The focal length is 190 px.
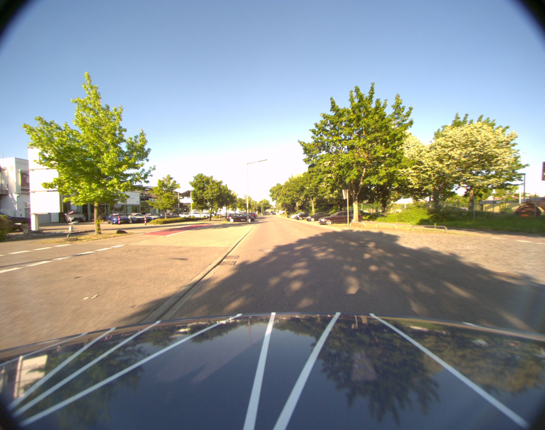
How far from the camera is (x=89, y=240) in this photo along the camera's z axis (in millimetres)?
10377

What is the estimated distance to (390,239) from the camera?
1095cm

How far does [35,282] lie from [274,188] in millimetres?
69059

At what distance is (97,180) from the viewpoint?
11.3 metres

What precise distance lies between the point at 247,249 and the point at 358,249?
4.98 metres

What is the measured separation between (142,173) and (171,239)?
4.75 meters

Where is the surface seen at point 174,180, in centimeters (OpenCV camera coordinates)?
(-1423, -528, 2759)

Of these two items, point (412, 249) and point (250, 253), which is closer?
point (250, 253)

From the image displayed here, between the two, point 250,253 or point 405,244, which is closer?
point 250,253

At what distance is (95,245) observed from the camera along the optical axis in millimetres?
9200

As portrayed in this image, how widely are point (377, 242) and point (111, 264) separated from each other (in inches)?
458

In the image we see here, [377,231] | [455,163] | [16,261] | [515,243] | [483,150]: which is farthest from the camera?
[455,163]

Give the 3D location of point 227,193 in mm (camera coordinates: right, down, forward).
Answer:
(-9800, -5010, 40823)

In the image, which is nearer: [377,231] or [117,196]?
[117,196]

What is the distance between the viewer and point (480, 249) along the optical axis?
7630 mm

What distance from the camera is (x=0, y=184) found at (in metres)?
26.6

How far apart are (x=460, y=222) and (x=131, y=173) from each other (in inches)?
980

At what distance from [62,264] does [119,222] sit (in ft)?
66.2

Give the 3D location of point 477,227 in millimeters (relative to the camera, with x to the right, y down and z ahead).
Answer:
(13729, 727, 12892)

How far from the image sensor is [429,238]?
10.4 metres

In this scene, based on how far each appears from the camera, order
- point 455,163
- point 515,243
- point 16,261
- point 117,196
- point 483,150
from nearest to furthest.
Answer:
point 16,261
point 515,243
point 117,196
point 483,150
point 455,163

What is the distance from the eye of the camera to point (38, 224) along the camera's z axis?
1286cm

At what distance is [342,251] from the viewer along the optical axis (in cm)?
807
